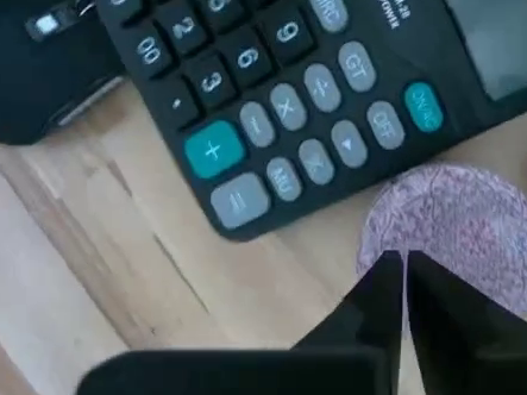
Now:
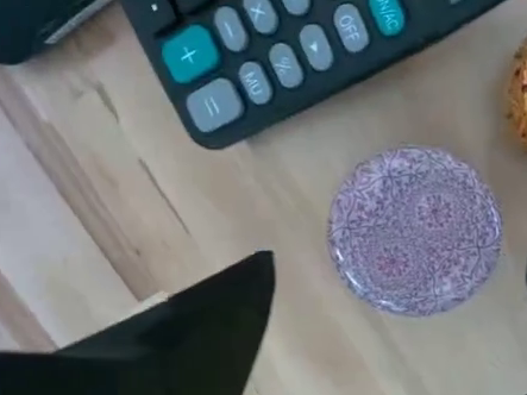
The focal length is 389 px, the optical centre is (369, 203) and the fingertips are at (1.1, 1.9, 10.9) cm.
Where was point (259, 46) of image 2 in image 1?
[288, 143]
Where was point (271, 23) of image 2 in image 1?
[300, 119]
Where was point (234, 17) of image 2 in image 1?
[261, 112]
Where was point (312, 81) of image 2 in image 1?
[343, 178]
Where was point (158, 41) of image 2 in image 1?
[181, 135]
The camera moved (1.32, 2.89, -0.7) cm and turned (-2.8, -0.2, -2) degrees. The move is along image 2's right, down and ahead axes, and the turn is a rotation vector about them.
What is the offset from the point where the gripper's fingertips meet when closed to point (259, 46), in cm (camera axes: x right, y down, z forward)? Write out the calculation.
In image 1: (288, 143)
Lens distortion: small
Without the rotation = (288, 143) rotated by (2.8, 0.2, 2) degrees = (291, 121)
Shift in y = 121 - 46 = 75 px
Pixels from centre = 121 - 203 = -82 px
Depth = (focal length * move down - pixels from centre * move ahead) / shift = (389 * 2.89 - (-82) * (-0.7)) / 75 = (1124.21 - 57.4) / 75 = 1066.81 / 75 = 14.2 cm
Right of the camera = (x - centre x) * depth / focal length = (259 - 369) * 14.2 / 389 = -4.0 cm
Down from the camera = (y - centre y) * depth / focal length = (46 - 203) * 14.2 / 389 = -5.7 cm
Offset = (right, down, depth) - fingertips = (-4.0, -5.7, 14.2) - (1.1, 1.9, 10.9) = (-5.1, -7.6, 3.3) cm
Between the fingers? no
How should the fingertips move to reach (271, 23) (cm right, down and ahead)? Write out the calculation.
In image 1: (300, 119)
Lens distortion: small
Without the rotation = (300, 119) rotated by (2.8, 0.2, 2) degrees = (304, 97)
Shift in y = 97 - 23 = 74 px
Pixels from centre = 97 - 203 = -106 px
Depth = (focal length * move down - pixels from centre * move ahead) / shift = (389 * 2.89 - (-106) * (-0.7)) / 74 = (1124.21 - 74.2) / 74 = 1050.01 / 74 = 14.2 cm
Right of the camera = (x - centre x) * depth / focal length = (271 - 369) * 14.2 / 389 = -3.6 cm
Down from the camera = (y - centre y) * depth / focal length = (23 - 203) * 14.2 / 389 = -6.6 cm
Offset = (right, down, depth) - fingertips = (-3.6, -6.6, 14.2) - (1.1, 1.9, 10.9) = (-4.7, -8.5, 3.3) cm
Between the fingers? no
